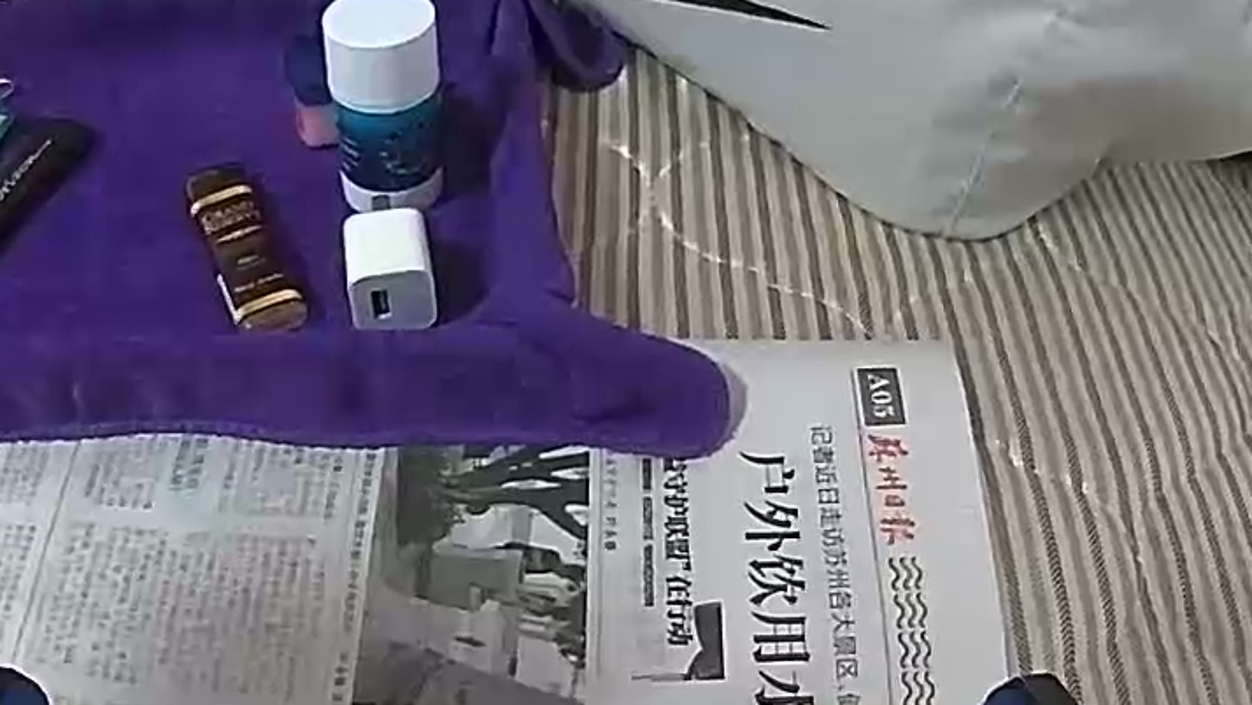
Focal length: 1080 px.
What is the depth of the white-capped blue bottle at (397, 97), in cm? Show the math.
Actual span ≈ 3.5 cm
Opposite edges: (331, 102), (440, 95)
Span in pixels = √((440 - 331)² + (102 - 95)²) = 109 px
Distance = focal length · actual span / span in pixels = 1080 · 3.5 / 109 = 34.7 cm
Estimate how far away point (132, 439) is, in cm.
31.9
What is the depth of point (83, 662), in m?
0.271
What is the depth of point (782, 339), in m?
0.333
